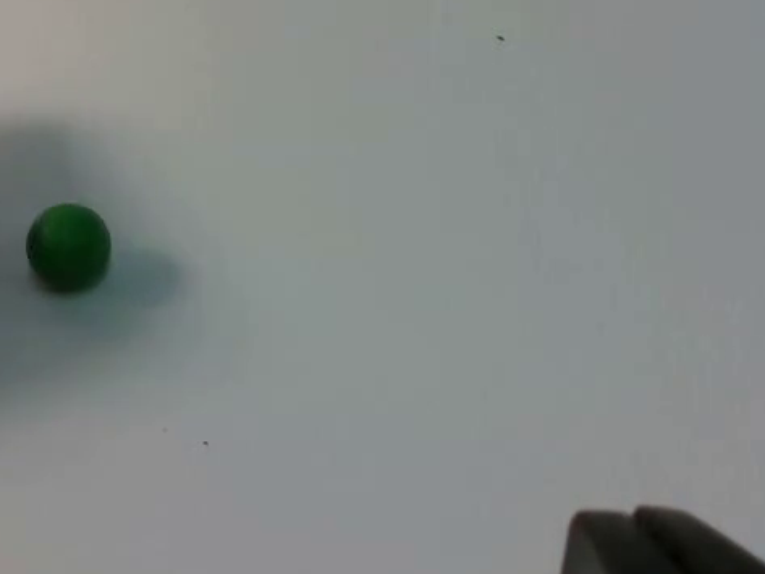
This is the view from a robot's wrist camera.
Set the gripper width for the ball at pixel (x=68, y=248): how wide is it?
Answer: 4 centimetres.
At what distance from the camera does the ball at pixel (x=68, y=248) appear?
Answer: 51 centimetres.
